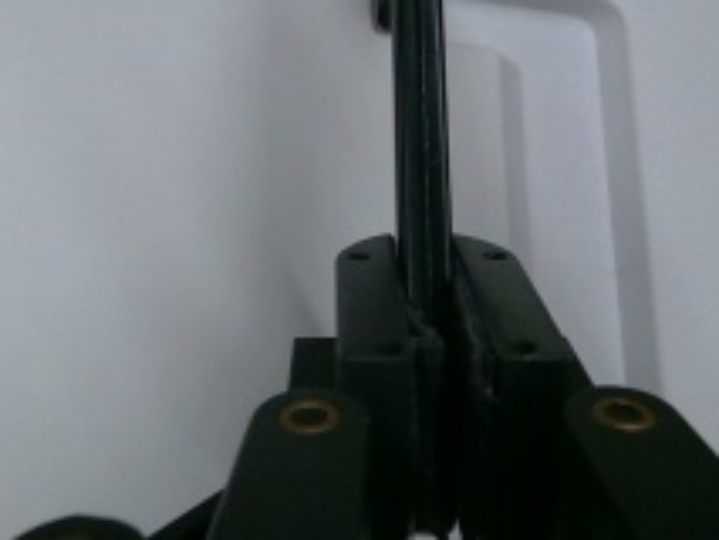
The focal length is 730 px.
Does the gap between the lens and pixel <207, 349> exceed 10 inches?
Nope
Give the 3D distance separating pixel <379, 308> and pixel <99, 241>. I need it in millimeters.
Roughly 86 millimeters in a straight line.
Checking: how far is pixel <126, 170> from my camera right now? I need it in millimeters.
Close to 158 millimeters.
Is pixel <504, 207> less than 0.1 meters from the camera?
Nope
